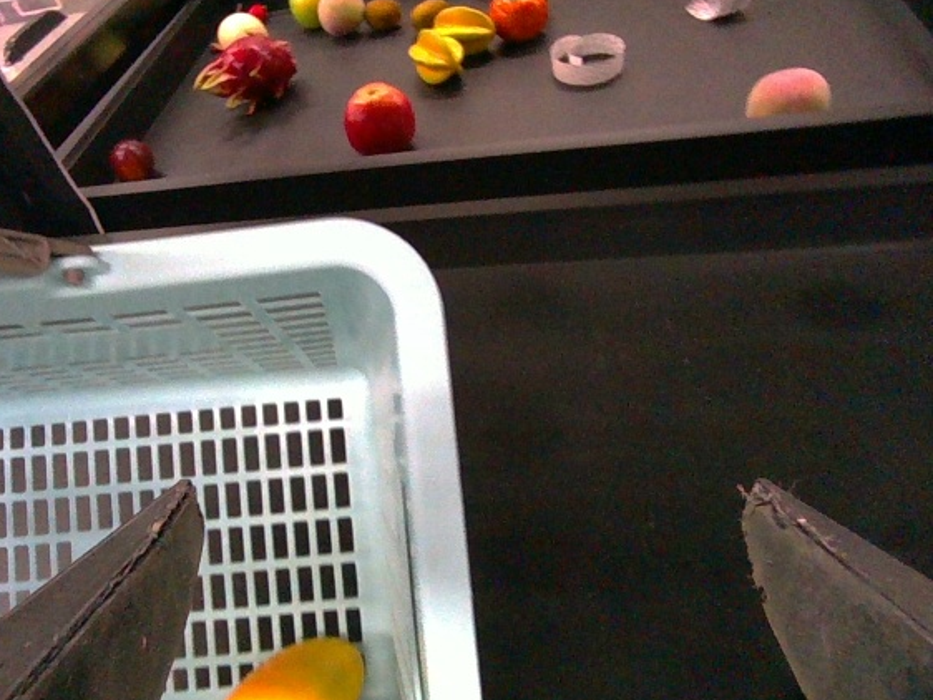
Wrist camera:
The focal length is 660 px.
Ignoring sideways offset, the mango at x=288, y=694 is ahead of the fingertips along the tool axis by 0.120 meters.
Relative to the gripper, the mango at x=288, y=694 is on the left.
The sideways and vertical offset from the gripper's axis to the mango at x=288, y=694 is 0.065 meters left and 0.242 meters down.
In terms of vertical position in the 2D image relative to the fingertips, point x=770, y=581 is further down.
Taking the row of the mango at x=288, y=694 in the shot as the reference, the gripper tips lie above it.
